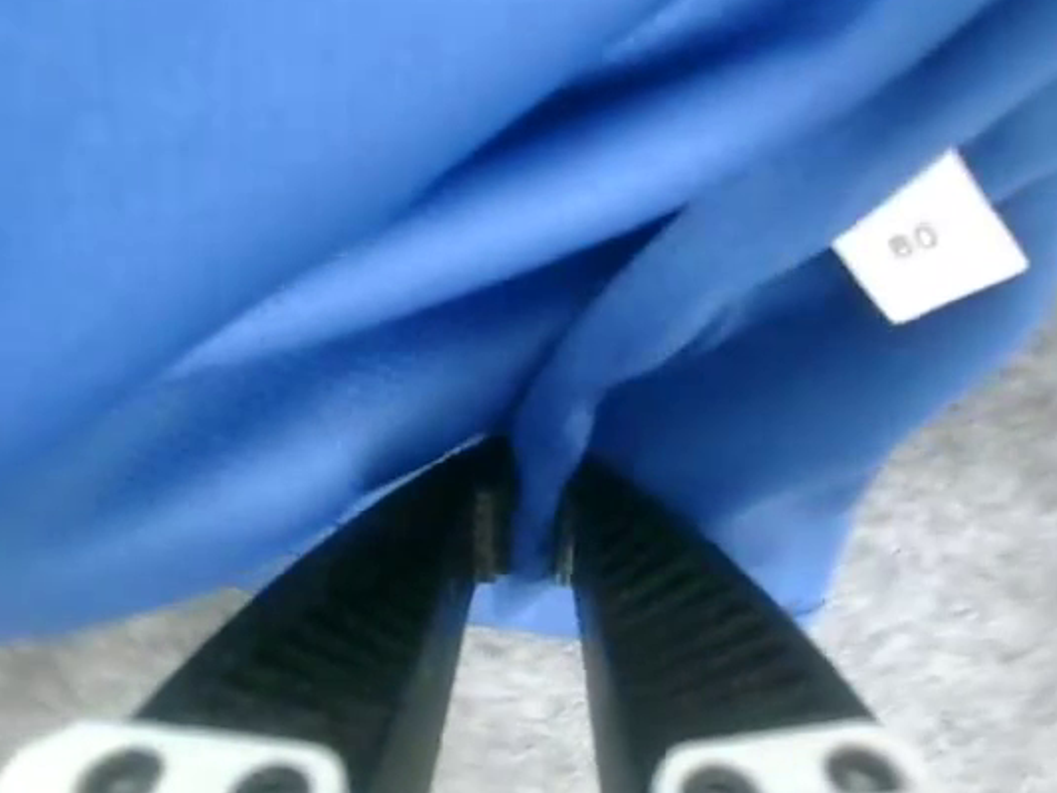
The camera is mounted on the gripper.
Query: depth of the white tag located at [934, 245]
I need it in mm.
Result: 103 mm
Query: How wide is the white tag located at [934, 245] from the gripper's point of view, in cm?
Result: 1.6 cm
